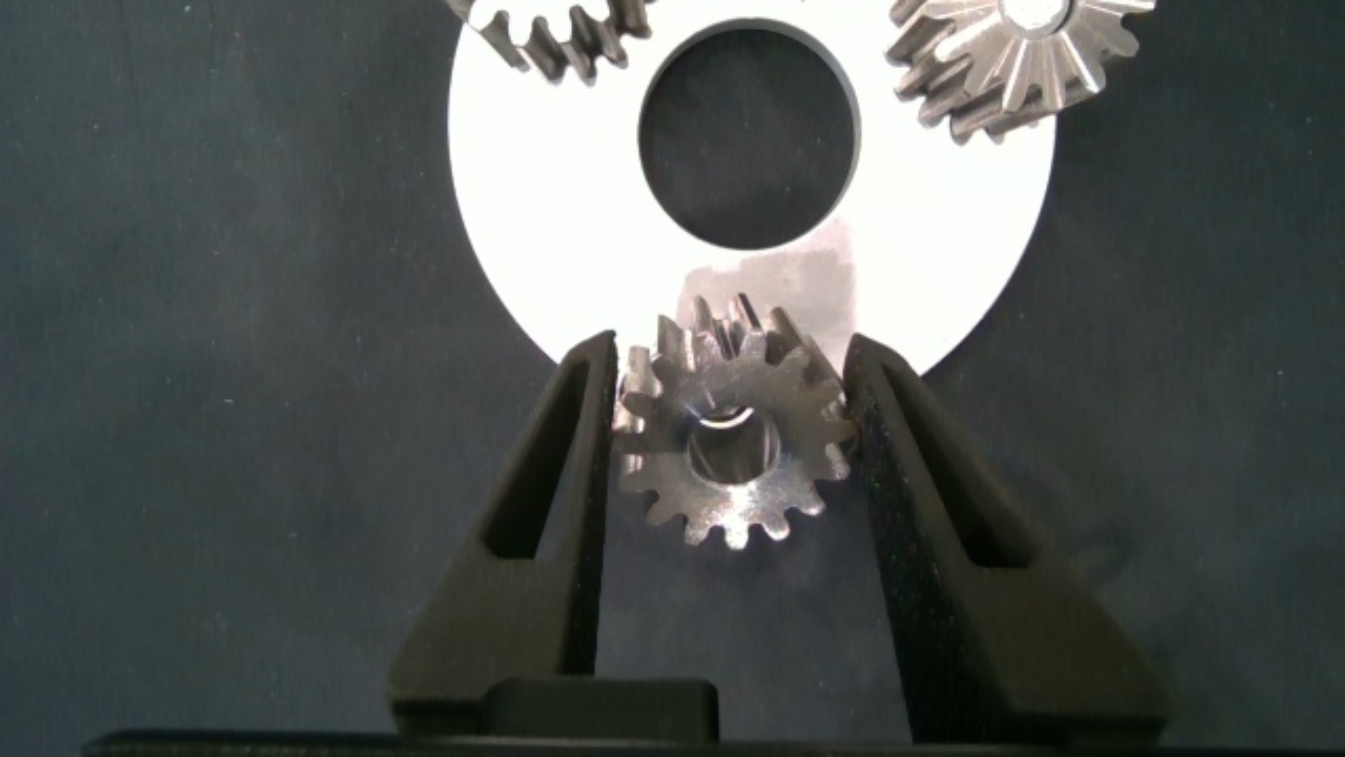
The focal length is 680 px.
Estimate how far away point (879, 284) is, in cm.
15.9
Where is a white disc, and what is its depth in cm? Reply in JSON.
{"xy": [894, 274], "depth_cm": 15.9}
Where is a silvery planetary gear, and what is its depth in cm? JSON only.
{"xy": [736, 427], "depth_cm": 12.3}
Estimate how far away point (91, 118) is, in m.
0.16
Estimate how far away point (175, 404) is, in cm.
17.4
